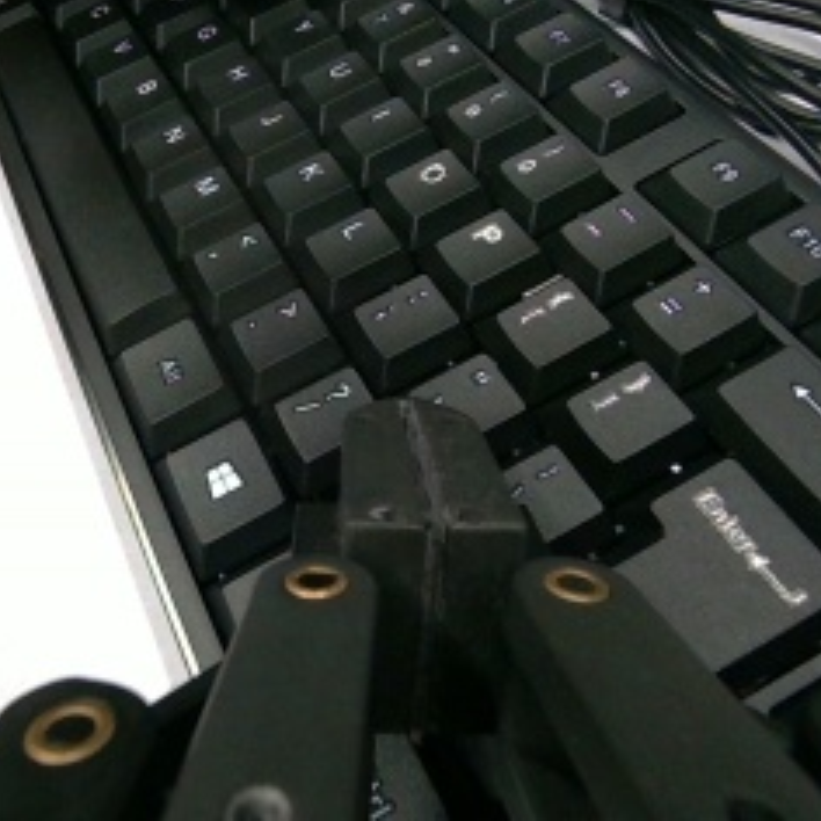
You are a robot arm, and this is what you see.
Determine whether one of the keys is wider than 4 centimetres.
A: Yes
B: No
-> B
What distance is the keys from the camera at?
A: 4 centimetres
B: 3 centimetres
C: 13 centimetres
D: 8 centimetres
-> C
